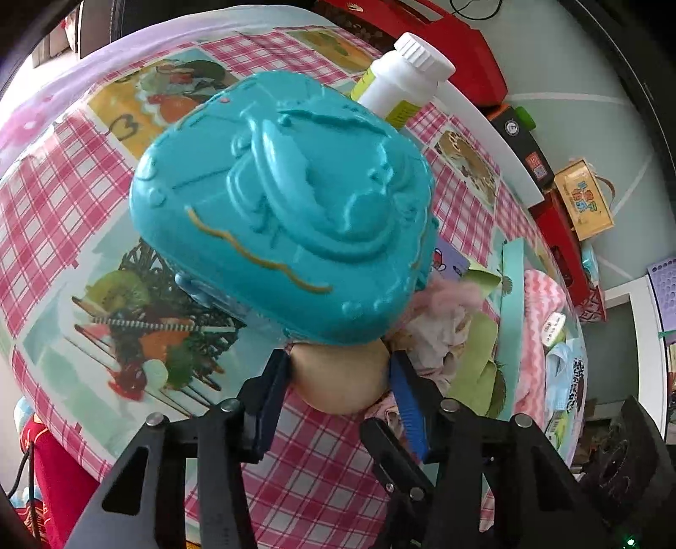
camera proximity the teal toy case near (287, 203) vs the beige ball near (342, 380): teal toy case
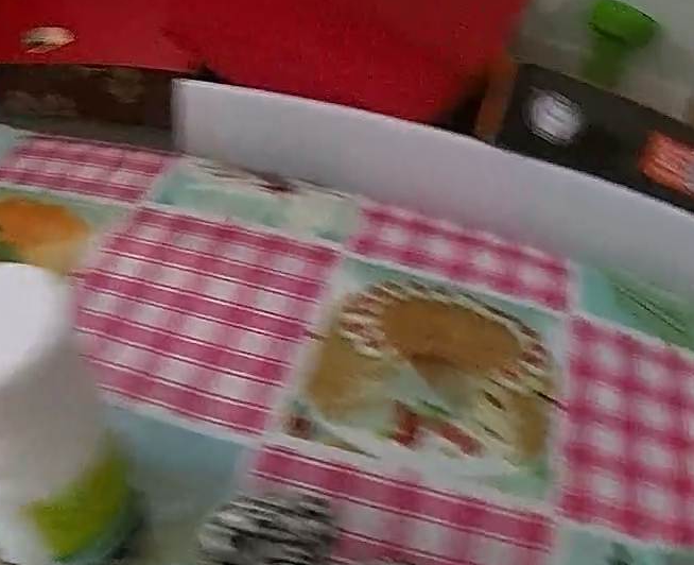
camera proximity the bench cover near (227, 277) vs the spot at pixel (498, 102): bench cover near (227, 277)
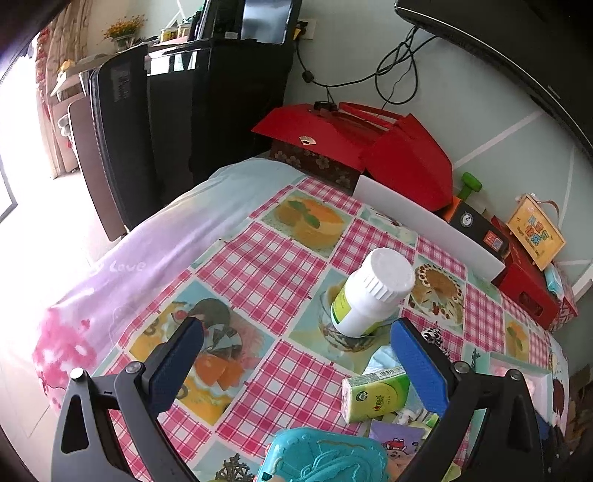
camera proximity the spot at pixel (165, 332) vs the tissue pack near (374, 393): tissue pack near (374, 393)
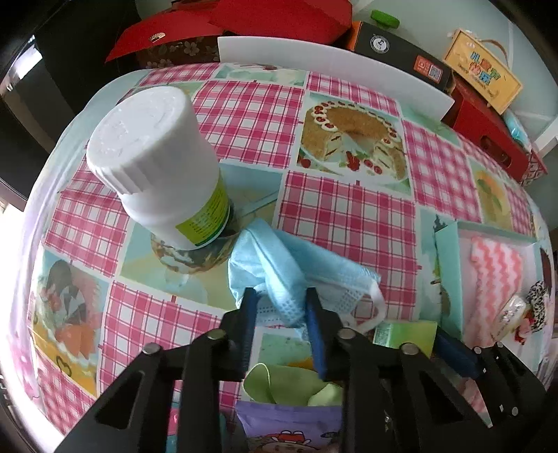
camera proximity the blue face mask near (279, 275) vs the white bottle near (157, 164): white bottle
